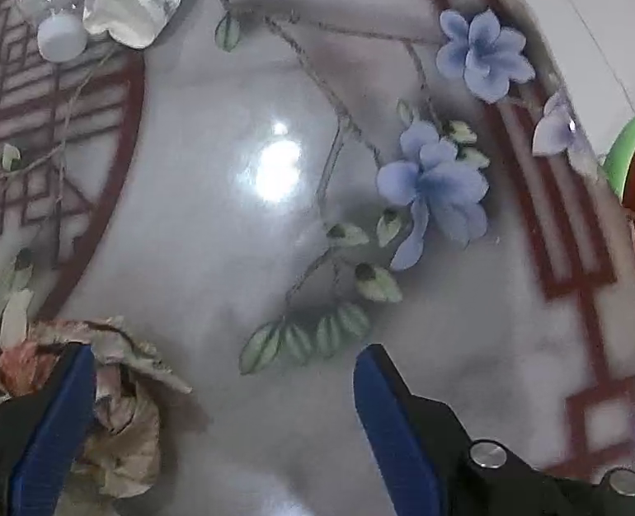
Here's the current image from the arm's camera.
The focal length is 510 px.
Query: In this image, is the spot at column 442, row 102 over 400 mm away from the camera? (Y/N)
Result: N
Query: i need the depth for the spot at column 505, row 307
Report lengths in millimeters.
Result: roughly 218 mm
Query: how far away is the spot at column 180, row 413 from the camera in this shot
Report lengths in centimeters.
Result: roughly 21.6 cm
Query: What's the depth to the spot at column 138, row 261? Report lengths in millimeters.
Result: roughly 240 mm
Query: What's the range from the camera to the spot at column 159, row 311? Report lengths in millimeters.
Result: roughly 231 mm
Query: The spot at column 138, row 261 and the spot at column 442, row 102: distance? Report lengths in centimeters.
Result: roughly 17.5 cm
